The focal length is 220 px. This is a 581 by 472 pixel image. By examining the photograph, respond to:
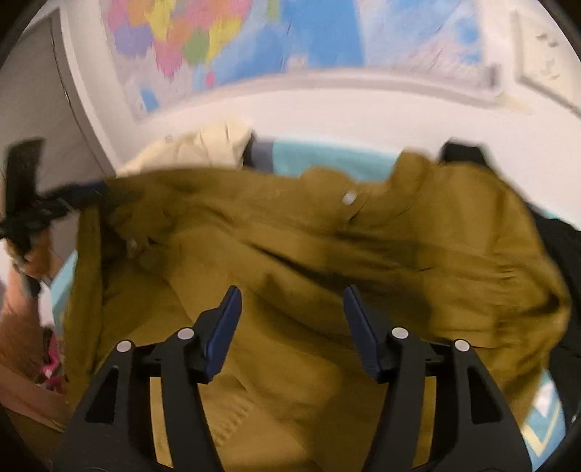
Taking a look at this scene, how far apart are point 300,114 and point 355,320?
0.864 ft

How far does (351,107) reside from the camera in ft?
0.73

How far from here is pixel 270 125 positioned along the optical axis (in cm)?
30.4

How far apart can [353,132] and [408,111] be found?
0.08 meters

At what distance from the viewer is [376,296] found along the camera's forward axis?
0.534ft

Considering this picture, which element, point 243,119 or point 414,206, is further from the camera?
point 243,119

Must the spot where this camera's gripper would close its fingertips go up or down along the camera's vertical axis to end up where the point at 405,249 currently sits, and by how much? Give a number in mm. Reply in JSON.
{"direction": "up", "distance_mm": 24}

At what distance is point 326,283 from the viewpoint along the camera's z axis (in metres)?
0.18

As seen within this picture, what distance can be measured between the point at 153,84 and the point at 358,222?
1.815 feet

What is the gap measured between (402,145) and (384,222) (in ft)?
0.36

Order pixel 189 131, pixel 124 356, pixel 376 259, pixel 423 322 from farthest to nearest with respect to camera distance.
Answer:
pixel 189 131, pixel 376 259, pixel 423 322, pixel 124 356

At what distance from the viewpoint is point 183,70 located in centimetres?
30.1

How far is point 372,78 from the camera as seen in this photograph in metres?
0.18

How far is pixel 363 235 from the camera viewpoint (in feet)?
0.60

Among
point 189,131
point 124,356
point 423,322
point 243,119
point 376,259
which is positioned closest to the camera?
point 124,356

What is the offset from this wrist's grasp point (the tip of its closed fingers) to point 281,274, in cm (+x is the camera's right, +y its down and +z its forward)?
(-0.9, -0.6, 4.6)

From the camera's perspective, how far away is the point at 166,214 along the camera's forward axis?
238mm

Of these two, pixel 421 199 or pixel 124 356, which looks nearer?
pixel 124 356

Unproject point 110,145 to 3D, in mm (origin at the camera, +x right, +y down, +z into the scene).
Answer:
(-1062, -525, 908)

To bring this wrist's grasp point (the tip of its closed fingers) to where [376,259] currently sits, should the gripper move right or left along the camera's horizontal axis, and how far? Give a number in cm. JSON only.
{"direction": "right", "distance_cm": 6.6}

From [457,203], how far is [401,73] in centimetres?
14.0

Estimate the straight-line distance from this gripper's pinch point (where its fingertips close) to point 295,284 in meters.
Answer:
0.04

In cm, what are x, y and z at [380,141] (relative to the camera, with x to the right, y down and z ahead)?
(10.4, -10.9, 23.2)

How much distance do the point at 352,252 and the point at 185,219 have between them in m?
0.18

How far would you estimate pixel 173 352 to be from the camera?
61 mm

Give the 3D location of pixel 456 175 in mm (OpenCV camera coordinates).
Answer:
(150, -55, 159)
